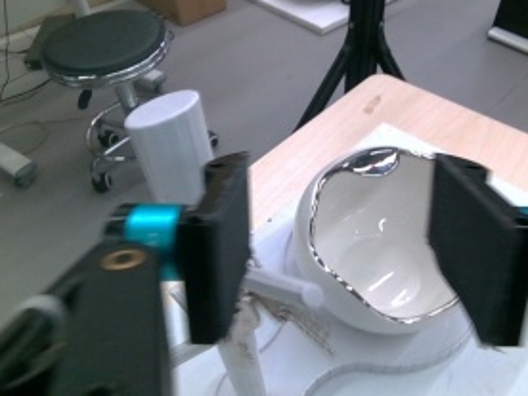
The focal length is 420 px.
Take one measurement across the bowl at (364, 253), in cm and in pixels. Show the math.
Actual size ~ 12.2 cm
Edges: (353, 153), (388, 334)
Size in pixels = sqrt((388 - 353)**2 + (334 - 153)**2) = 184 px
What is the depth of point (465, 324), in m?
0.31
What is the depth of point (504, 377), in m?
0.30
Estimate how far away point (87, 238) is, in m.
1.17
